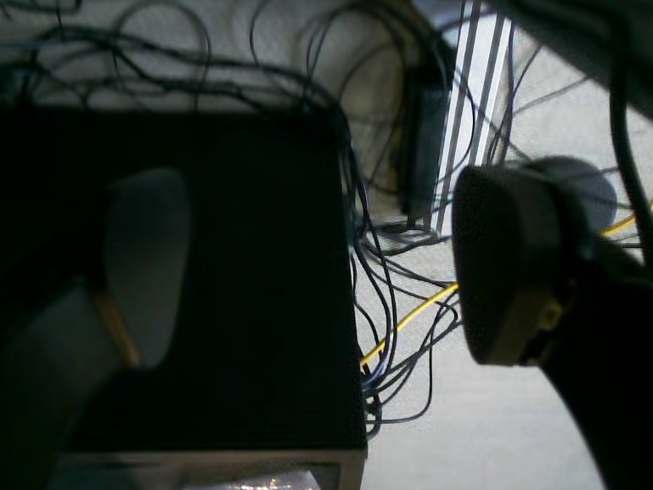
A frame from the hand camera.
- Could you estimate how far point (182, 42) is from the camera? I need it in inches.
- Approximately 23.3 inches
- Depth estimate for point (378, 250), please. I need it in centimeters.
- Approximately 77.9 centimeters
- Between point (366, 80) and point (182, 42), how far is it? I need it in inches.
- Approximately 9.7 inches
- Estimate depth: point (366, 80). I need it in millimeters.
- Approximately 616 millimeters
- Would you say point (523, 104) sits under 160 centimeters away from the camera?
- Yes
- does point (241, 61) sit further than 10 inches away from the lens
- Yes
